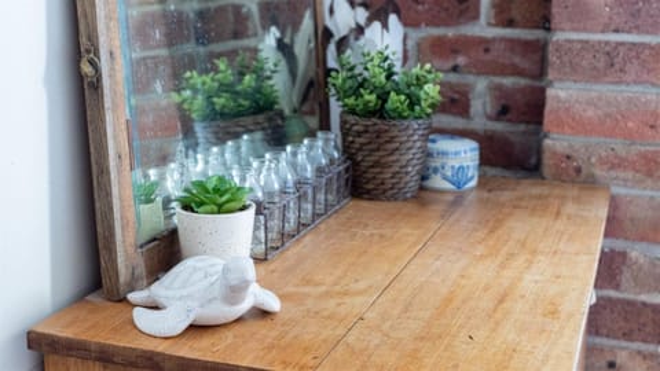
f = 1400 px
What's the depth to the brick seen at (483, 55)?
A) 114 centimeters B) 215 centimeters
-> B)
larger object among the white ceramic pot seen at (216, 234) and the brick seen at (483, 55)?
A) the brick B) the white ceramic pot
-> A)
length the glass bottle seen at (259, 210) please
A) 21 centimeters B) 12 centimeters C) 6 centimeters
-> B)
